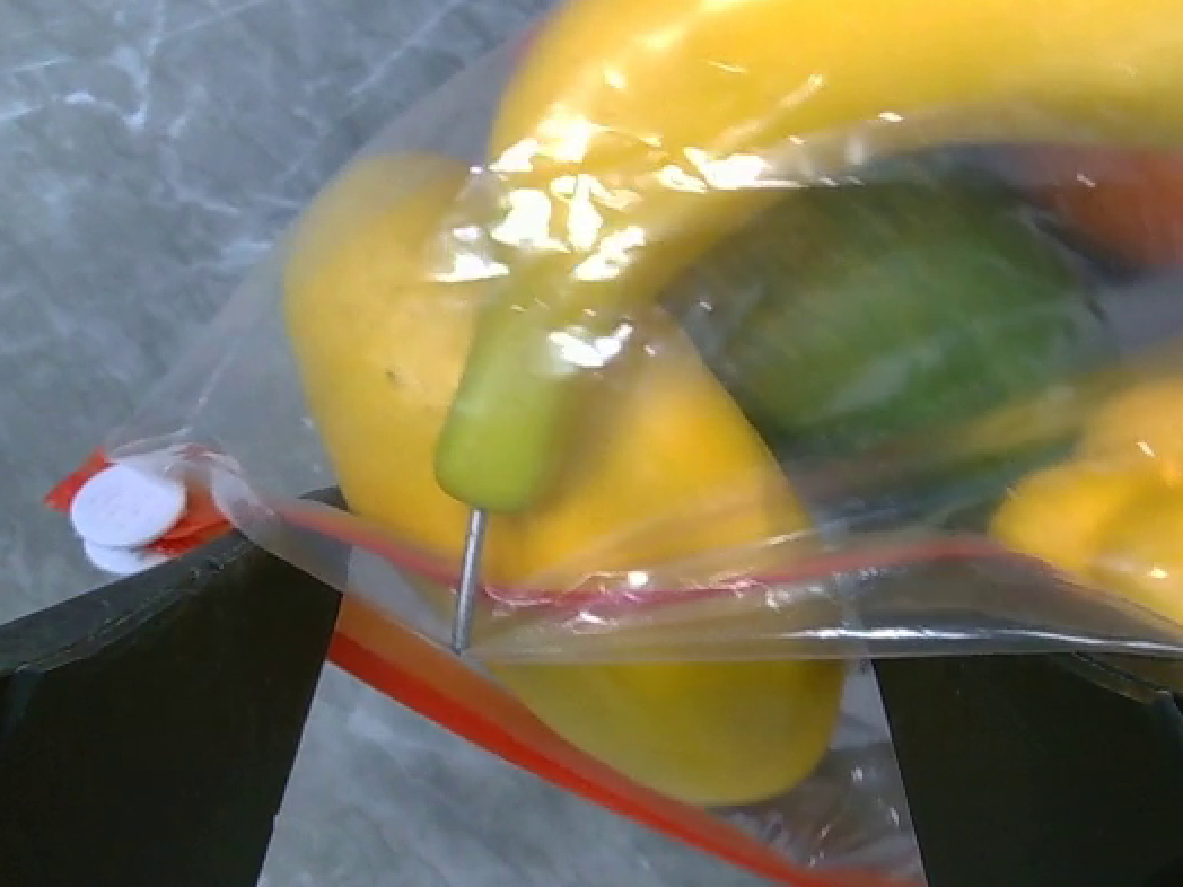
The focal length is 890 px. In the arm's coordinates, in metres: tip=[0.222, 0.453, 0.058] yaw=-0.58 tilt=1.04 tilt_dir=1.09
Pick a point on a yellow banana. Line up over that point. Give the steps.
Yellow banana: pixel (1143, 7)
Spot straight below the gripper: (595, 513)
Error right in the image ~ 0.071 m
Error up in the image ~ 0.051 m
Image right, in the arm's axes = (cos(yaw), sin(yaw)) = (cos(-0.58), sin(-0.58)) = (0.836, -0.548)
Image up, in the arm's axes = (-sin(yaw), cos(yaw)) = (0.548, 0.836)
Move = error right * image right + error up * image up = 0.071 * (0.836, -0.548) + 0.051 * (0.548, 0.836) = (0.087, 0.004) m
New position = tip + move = (0.222, 0.453) + (0.087, 0.004) = (0.309, 0.457) m
Length of the move = sqrt(0.087**2 + 0.004**2) = 0.087 m
Already lined up (within 0.02 m)? 0.087 >= 0.02, so no
